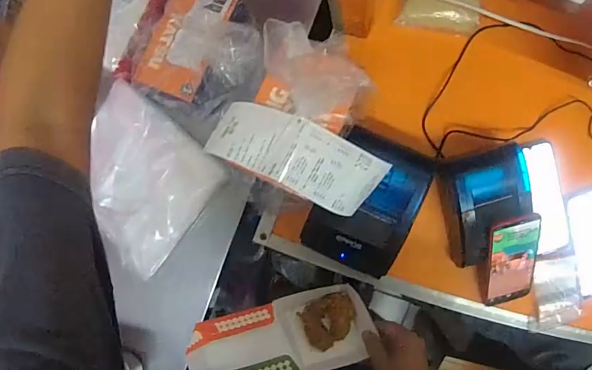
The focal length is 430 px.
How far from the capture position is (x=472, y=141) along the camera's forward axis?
1.945 feet

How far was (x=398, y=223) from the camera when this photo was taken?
0.52 metres

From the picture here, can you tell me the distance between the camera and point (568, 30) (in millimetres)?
589

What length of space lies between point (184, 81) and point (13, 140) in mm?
366

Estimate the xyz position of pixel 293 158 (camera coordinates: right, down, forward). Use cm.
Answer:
(-0.2, -3.1, 49.3)

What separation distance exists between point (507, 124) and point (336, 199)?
0.986 feet

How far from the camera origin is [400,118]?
61.3 centimetres

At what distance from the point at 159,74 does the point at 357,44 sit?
0.30m

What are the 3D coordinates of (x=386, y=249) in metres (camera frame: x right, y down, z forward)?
(0.114, 0.084, 0.536)

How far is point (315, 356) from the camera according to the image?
583mm

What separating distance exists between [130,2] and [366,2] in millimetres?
373

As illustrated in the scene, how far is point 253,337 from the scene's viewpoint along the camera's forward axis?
534 millimetres

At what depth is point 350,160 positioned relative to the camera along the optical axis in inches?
19.23

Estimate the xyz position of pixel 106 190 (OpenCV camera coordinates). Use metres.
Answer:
(-0.304, 0.016, 0.651)

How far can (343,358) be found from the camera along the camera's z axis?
56.9cm

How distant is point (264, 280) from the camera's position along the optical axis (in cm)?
113.6
